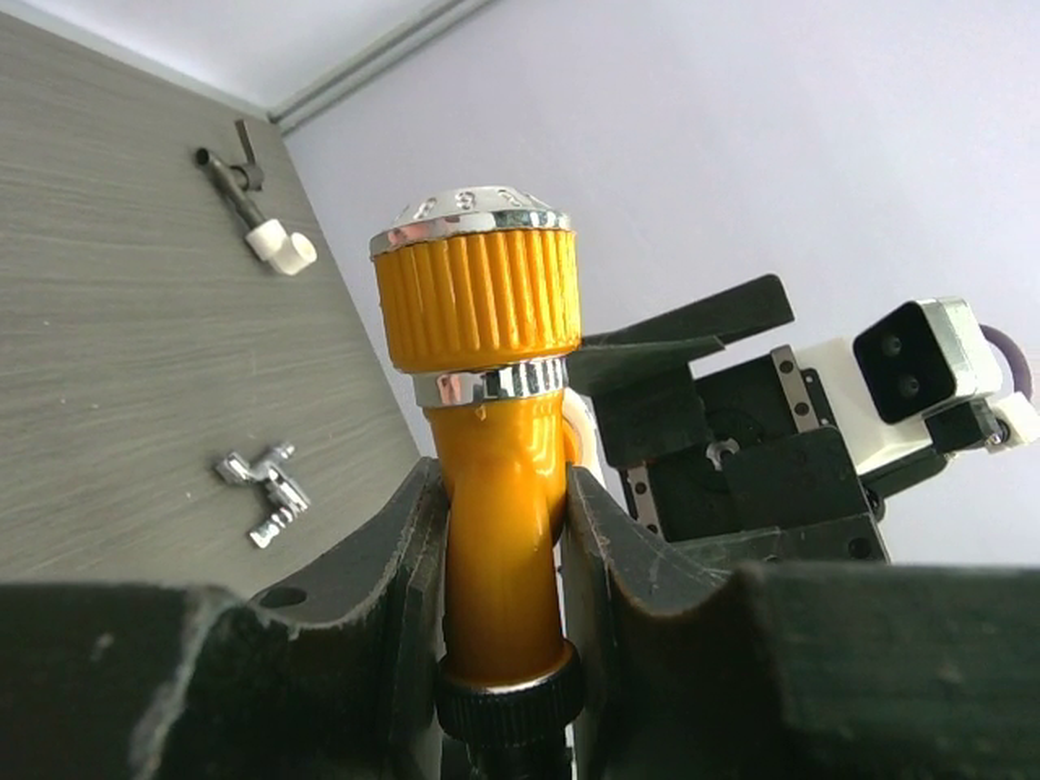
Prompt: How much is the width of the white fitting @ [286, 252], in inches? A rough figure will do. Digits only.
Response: 2

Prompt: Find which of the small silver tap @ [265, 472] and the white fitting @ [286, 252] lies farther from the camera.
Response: white fitting

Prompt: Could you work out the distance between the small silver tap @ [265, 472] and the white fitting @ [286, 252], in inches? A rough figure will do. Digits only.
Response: 10

